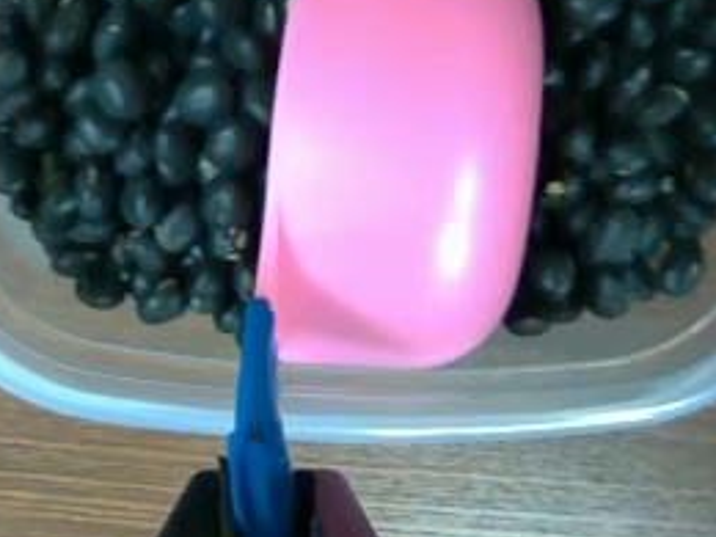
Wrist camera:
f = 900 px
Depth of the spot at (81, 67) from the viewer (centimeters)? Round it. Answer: 14 cm
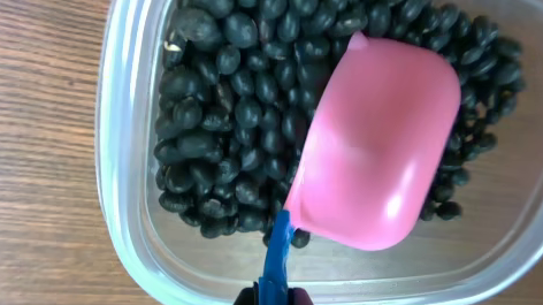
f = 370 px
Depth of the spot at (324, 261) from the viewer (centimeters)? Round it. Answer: 21 cm
